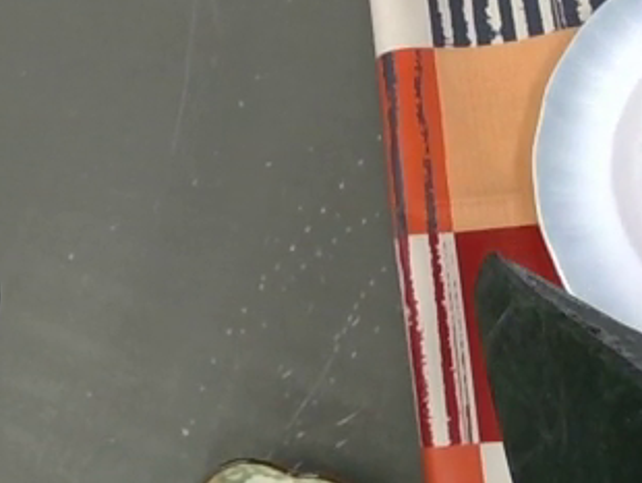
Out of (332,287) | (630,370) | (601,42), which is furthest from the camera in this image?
(332,287)

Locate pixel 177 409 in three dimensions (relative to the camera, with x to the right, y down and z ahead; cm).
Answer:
(-7.1, 8.1, 40.0)

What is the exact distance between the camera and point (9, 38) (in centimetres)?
46.5

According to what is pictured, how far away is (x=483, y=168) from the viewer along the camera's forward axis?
384 mm

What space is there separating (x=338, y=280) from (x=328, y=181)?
0.050 m

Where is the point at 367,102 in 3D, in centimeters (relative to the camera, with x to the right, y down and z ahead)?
(2.3, -7.0, 41.0)

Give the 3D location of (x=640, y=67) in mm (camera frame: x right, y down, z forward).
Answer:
(137, -75, 353)

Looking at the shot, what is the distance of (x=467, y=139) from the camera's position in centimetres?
38.8

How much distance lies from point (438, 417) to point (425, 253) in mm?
72

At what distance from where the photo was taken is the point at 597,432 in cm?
10.5

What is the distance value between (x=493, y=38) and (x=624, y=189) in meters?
0.101

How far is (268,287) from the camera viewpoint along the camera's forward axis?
402 millimetres

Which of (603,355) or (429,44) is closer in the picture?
(603,355)

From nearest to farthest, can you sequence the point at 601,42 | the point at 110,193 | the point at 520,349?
the point at 520,349
the point at 601,42
the point at 110,193

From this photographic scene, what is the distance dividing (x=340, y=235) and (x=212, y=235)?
0.066 m

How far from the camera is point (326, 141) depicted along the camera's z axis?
0.411 metres

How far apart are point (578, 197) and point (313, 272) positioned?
12.7 centimetres

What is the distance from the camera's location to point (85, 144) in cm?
44.0

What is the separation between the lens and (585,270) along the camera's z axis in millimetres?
336

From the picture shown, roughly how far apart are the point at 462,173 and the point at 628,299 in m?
0.092

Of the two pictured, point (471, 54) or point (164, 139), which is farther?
point (164, 139)

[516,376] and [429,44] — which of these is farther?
[429,44]

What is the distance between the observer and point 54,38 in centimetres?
45.8
